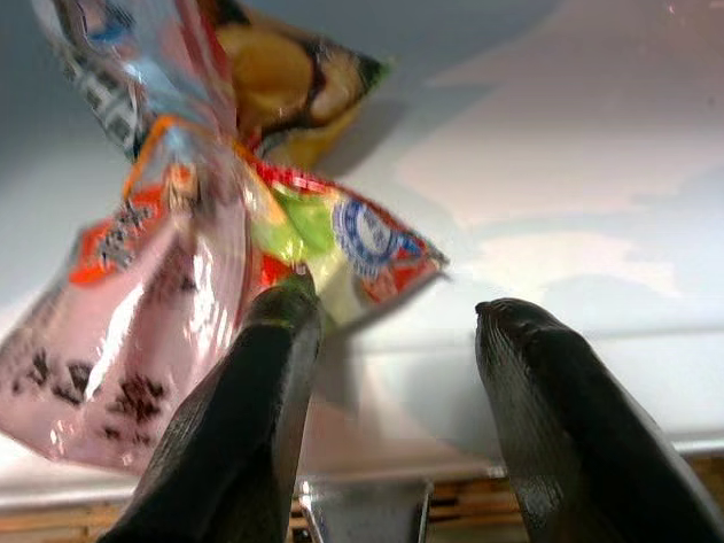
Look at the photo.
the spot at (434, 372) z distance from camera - 4.5 inches
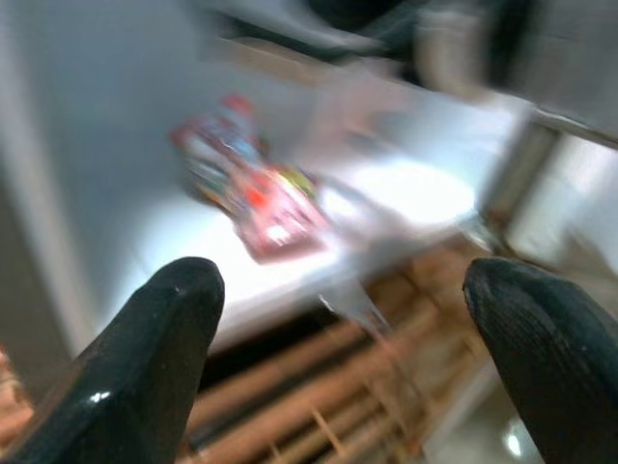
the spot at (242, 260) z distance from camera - 10.5 inches
